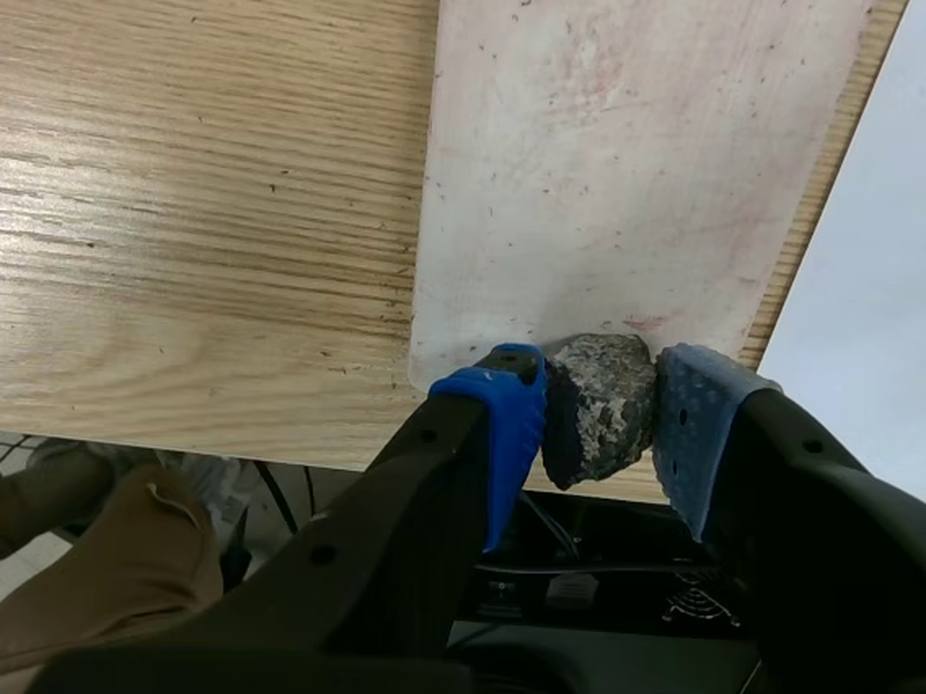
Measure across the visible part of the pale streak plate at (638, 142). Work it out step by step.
True size ≈ 6.8 cm
Opposite edges: (424, 175), (814, 175)
Apparent size = 814 − 424 = 390 px
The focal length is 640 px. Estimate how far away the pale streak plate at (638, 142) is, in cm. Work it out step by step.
Depth = focal length × true size / apparent size = 640 × 6.8 / 390 = 11.2 cm
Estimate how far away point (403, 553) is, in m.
0.09
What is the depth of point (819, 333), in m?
0.14
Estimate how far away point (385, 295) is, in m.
0.12
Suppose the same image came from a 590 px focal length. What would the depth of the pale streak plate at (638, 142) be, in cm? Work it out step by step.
Depth = focal length × true size / apparent size = 590 × 6.8 / 390 = 10.3 cm
